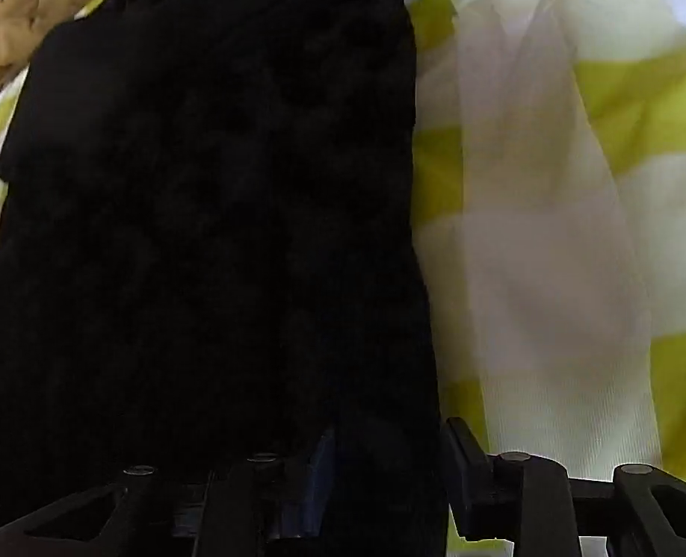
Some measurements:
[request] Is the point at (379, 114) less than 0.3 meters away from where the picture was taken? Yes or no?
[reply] yes
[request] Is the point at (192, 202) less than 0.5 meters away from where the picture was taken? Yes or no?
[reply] yes
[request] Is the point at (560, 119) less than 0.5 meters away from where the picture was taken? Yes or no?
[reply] yes
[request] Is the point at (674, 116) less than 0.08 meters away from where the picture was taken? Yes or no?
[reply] no
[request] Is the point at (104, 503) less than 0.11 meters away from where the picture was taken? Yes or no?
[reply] yes
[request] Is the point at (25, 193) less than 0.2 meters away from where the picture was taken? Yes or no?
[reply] no
